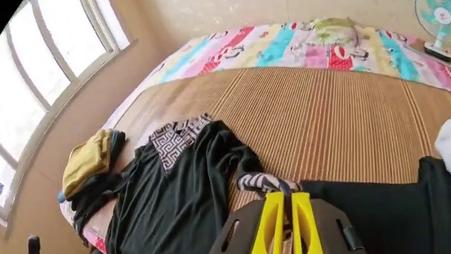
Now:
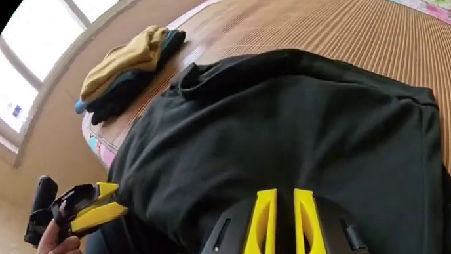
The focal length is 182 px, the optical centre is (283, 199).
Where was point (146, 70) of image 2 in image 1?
[104, 172]
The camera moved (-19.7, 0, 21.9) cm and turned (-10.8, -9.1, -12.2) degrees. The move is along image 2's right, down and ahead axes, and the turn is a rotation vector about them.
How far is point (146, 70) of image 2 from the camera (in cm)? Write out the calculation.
In image 1: (104, 172)
Lens distortion: too large to triangulate
Estimated depth ≈ 30.7 cm
